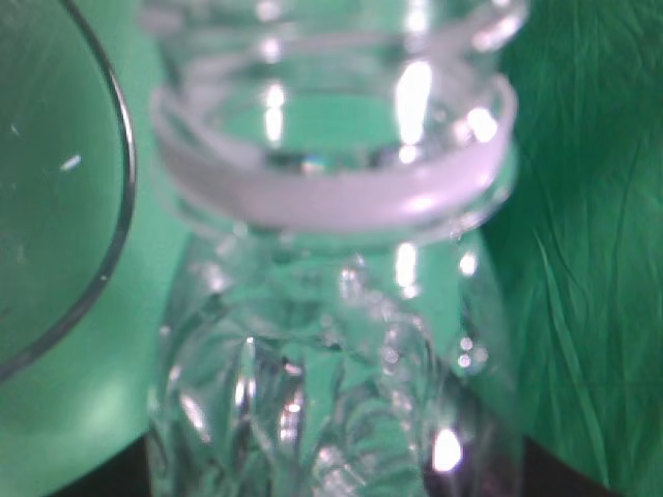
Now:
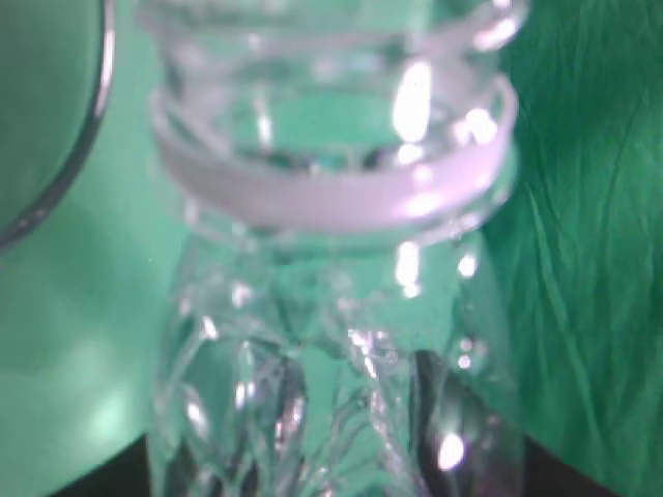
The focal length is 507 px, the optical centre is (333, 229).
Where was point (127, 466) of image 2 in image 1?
on the gripper
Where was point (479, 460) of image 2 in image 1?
on the gripper
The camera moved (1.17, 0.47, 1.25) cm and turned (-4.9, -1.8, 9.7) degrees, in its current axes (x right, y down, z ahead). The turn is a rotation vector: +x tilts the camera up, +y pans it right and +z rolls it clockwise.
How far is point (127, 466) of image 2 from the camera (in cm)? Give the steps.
Match in image 1: it moves with the camera, so can't triangulate
Estimated depth ≈ 7.0 cm
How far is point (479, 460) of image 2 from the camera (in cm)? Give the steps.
Match in image 1: it moves with the camera, so can't triangulate
Estimated depth ≈ 7.5 cm
